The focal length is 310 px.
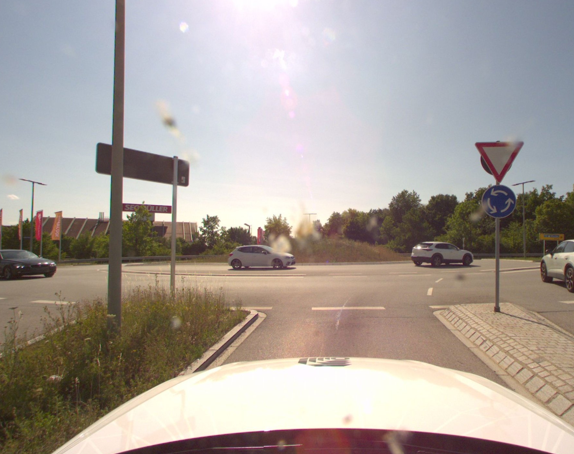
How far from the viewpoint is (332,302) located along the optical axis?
736 centimetres

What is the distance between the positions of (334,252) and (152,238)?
36.4 meters

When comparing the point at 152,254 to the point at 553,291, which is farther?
the point at 152,254

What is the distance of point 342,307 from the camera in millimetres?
6706

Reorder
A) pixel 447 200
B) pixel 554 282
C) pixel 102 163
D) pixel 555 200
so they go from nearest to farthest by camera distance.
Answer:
pixel 102 163 → pixel 554 282 → pixel 555 200 → pixel 447 200

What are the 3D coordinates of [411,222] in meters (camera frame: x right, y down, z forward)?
(22.79, -0.72, 55.23)

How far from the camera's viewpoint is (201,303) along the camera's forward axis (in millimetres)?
5486

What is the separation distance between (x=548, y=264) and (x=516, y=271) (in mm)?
5468

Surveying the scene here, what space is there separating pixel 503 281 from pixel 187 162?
1114 cm

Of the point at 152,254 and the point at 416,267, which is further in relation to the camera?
the point at 152,254

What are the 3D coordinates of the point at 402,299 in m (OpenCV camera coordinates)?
(2.92, 1.81, 7.56)

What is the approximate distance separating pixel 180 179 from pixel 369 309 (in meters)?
4.60

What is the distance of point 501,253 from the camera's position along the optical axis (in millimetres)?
40721

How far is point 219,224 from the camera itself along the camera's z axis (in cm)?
6859

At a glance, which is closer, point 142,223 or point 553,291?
point 553,291

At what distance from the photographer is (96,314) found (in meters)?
5.42

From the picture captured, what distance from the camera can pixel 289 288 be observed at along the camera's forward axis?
1006 centimetres

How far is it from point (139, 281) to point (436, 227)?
2523 inches

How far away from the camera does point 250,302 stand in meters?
7.76

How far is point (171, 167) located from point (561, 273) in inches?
445

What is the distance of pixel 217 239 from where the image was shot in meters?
58.9

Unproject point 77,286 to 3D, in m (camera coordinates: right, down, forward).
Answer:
(-7.52, 2.17, 12.18)

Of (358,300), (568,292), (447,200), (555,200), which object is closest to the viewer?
(358,300)
